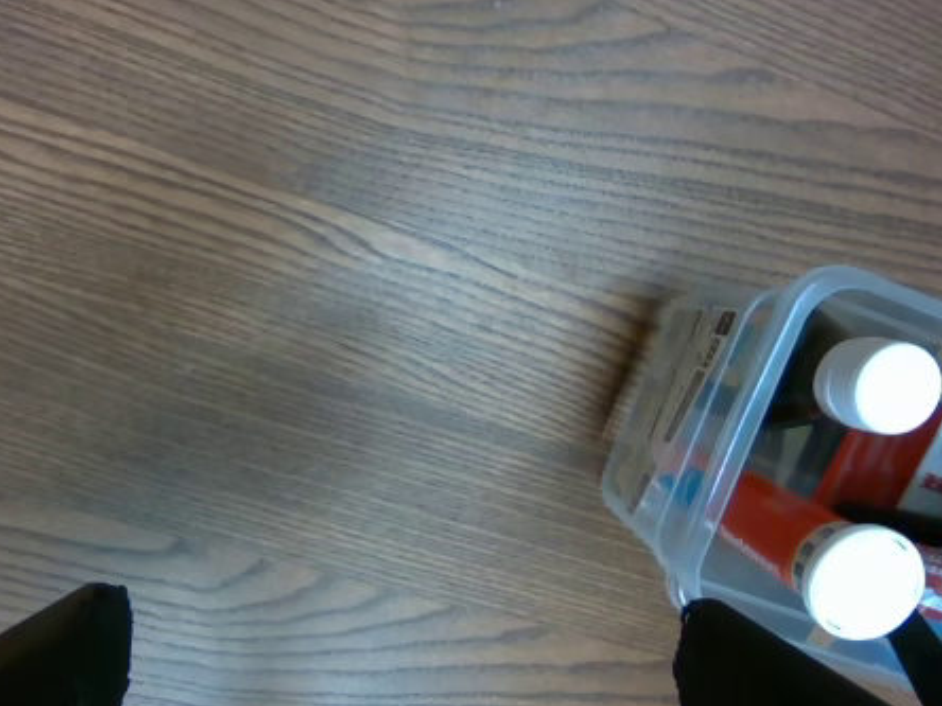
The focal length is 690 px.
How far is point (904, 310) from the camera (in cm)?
23.1
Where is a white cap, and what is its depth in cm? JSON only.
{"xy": [877, 376], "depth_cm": 21.2}
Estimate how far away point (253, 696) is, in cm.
32.8
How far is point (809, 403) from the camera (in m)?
0.239
